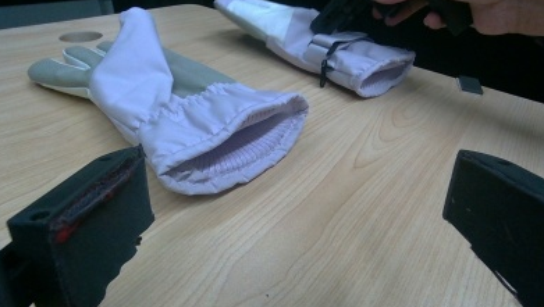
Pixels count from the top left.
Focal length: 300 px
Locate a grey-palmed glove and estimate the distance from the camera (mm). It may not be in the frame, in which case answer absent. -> (182, 113), 192 millimetres
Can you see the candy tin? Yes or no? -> No
